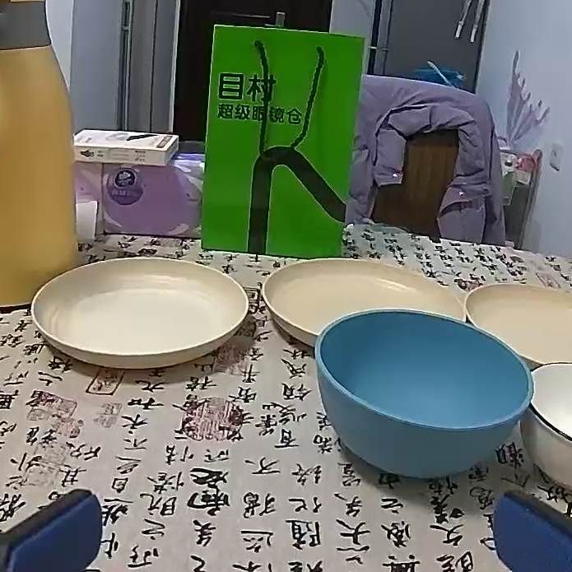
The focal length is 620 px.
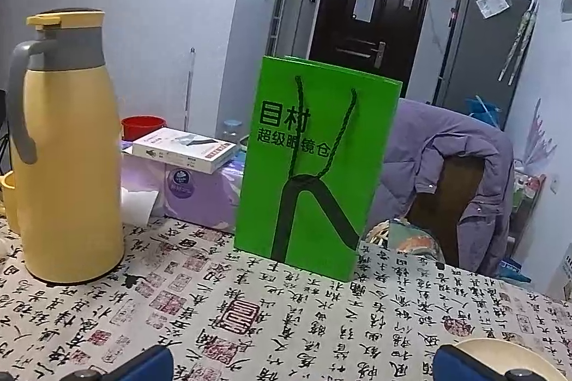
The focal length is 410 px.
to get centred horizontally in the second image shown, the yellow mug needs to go right.
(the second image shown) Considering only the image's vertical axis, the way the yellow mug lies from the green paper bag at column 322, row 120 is down.
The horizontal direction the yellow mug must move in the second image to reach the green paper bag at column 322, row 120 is right.
